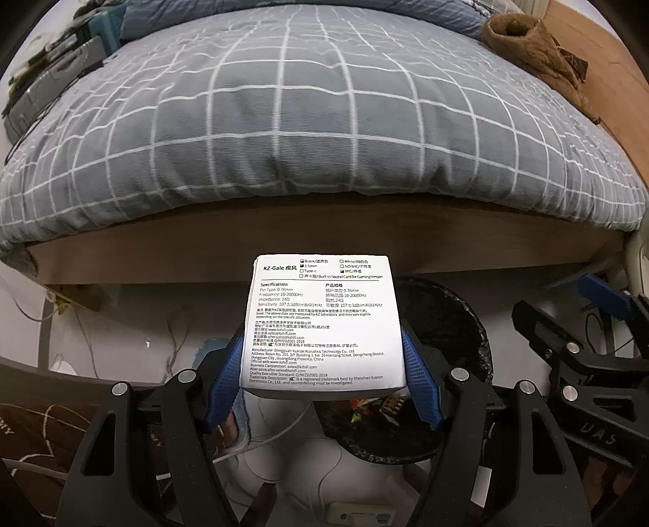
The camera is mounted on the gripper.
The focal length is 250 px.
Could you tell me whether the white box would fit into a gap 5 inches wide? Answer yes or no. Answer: yes
